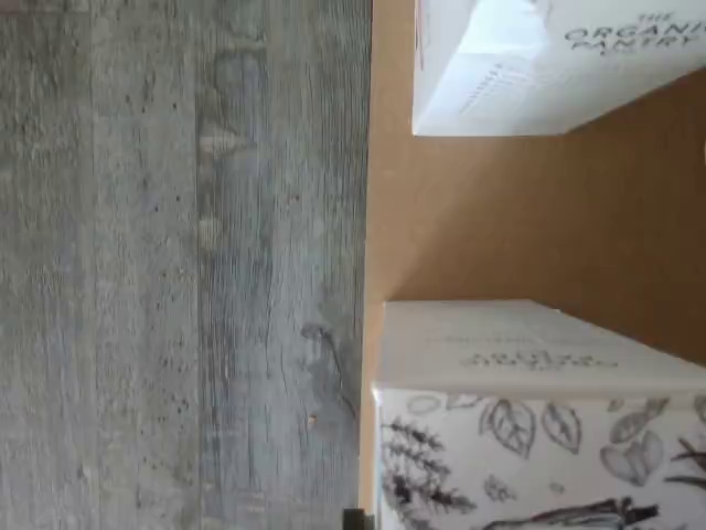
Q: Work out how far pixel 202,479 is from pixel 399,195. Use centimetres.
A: Approximately 20.1 cm.
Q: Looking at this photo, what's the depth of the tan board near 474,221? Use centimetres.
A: Roughly 29.3 cm from the viewpoint.
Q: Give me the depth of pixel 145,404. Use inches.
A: Looks like 14.6 in.
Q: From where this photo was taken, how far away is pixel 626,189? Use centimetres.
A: I'd estimate 28.9 cm.
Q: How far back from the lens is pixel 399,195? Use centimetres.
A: Maybe 29.4 cm.
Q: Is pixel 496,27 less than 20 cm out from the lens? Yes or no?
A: yes
